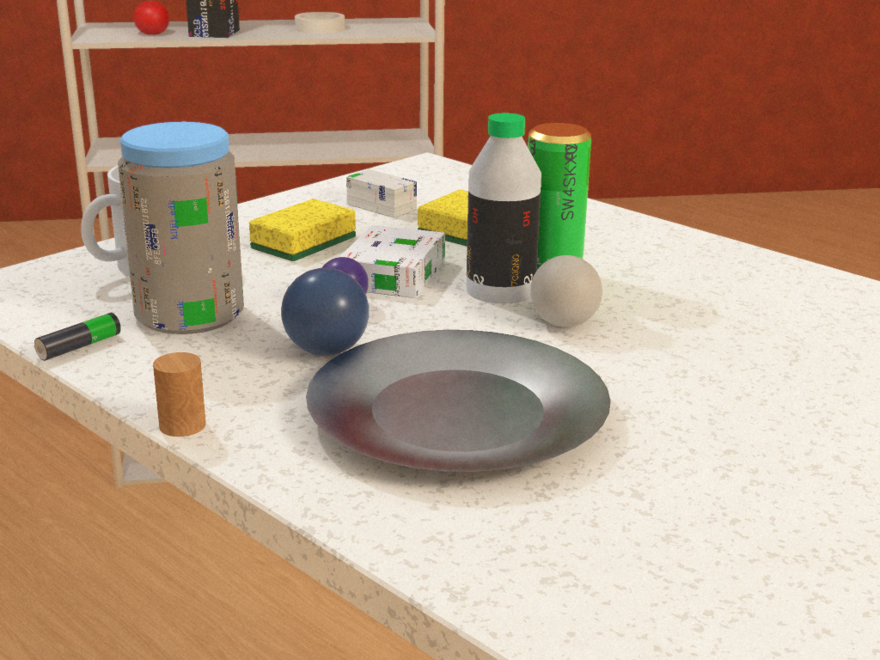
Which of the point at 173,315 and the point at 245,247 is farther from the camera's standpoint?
the point at 245,247

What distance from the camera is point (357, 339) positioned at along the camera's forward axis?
887mm

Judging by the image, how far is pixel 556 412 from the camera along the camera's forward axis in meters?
0.81

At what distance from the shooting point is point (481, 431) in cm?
78.8

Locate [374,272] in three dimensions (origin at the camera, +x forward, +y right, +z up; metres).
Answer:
(1.005, -0.056, 0.049)

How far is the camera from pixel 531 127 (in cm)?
405.7

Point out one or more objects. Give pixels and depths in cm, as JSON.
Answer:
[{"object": "ball", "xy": [325, 311], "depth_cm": 86.1}, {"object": "box", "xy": [398, 259], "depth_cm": 101.1}]

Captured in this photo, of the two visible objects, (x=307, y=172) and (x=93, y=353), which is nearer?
(x=93, y=353)

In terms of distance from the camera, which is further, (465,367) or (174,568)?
(174,568)

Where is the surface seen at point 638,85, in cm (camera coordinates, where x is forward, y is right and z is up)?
(405.2, 68.4, 84.0)

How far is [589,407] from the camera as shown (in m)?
0.80

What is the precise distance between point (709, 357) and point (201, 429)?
0.39m

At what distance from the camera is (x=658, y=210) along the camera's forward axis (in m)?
4.10

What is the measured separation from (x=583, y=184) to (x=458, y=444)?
32.2 cm

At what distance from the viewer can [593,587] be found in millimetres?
642

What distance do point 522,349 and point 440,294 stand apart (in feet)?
0.50

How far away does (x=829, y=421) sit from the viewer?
81.4 centimetres

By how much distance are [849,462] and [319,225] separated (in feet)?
1.75
